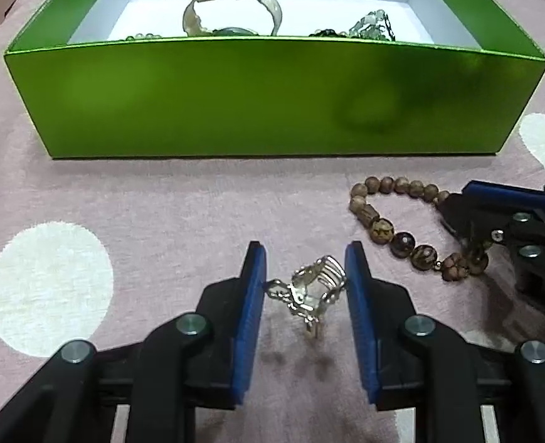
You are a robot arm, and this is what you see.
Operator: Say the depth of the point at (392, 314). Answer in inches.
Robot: Depth: 3.5 inches.
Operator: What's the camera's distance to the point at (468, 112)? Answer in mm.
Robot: Estimated at 179 millimetres.
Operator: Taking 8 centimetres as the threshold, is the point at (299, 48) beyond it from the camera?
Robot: Yes
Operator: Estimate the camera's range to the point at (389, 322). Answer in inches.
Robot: Maybe 3.4 inches.
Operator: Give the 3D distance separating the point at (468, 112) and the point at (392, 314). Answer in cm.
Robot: I get 14.1 centimetres.
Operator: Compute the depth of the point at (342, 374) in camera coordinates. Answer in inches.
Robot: 5.7 inches or so.
